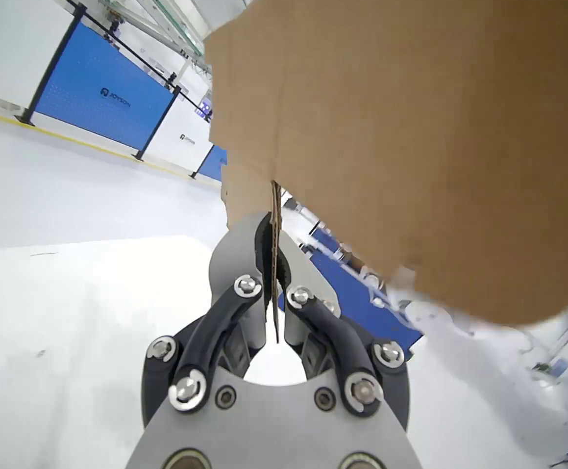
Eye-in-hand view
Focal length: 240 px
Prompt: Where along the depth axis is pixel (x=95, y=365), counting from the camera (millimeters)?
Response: Approximately 216 mm.

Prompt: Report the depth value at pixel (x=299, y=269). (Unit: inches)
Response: Approximately 4.0 in.

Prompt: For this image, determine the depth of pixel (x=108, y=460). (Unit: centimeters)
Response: Approximately 16.2 cm.

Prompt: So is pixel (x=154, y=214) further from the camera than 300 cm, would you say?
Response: No.

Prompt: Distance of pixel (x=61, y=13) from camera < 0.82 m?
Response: No.

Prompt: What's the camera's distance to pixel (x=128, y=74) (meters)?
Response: Approximately 2.464 m.

